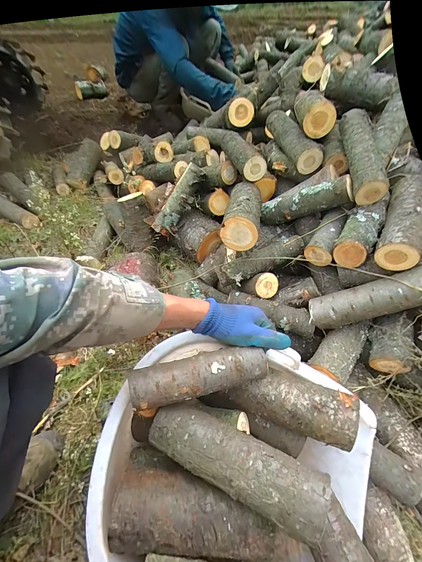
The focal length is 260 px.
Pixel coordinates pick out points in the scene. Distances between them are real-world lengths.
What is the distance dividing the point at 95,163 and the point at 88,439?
3.631 ft

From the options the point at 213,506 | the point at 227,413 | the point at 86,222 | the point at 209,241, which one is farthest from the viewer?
the point at 86,222

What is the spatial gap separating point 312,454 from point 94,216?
1.014 meters

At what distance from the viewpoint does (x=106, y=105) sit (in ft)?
5.008

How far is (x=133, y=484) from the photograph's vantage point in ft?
1.210

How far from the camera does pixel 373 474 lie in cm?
42.4

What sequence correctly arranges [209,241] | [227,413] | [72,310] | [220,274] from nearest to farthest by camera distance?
[72,310] < [227,413] < [220,274] < [209,241]

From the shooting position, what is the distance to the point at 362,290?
0.481m

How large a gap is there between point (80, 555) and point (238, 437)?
14.19 inches

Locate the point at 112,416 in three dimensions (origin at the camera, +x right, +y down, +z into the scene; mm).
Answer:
(-147, 204, 388)

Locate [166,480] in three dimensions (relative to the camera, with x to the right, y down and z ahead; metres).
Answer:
(-0.064, 0.288, 0.373)

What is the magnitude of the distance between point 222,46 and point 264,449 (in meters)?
2.501

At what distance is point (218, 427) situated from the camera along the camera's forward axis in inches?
14.15

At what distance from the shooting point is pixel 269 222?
26.06 inches

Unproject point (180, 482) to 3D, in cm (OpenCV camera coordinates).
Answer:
(-4.4, 28.9, 37.0)

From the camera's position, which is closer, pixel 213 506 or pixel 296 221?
pixel 213 506

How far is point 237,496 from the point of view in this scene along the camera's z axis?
319 mm

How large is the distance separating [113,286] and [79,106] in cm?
177.5

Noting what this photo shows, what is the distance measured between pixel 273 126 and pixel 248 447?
800mm

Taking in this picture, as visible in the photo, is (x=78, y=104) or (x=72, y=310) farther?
(x=78, y=104)

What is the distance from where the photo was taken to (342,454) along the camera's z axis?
1.455 ft

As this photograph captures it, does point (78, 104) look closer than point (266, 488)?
No

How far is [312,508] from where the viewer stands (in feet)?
0.945
